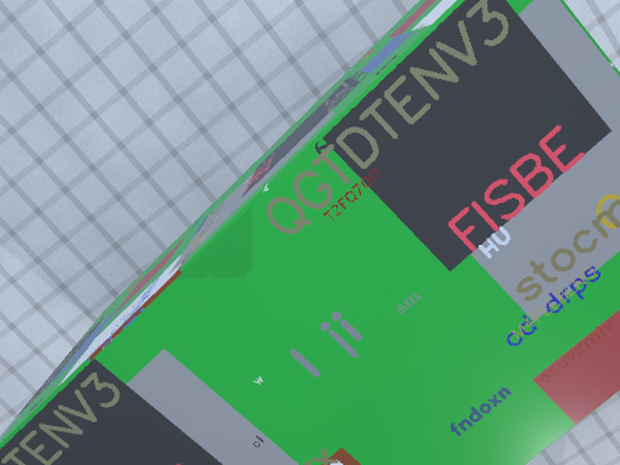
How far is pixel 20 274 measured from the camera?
22.5 cm

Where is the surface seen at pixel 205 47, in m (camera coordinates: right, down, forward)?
(-0.035, -0.063, 0.202)

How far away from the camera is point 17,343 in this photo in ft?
0.77

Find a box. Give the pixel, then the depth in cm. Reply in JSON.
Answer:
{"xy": [386, 296], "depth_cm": 12.6}

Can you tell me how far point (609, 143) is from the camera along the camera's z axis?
0.384 feet

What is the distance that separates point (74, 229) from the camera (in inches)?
8.68

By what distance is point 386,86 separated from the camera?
0.11m

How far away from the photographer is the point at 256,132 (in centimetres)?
21.0

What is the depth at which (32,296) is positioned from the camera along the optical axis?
22.8cm

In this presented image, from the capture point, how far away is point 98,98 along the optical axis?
207 millimetres

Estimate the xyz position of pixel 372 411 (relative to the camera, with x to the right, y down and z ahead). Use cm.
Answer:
(1.4, 4.1, 13.4)
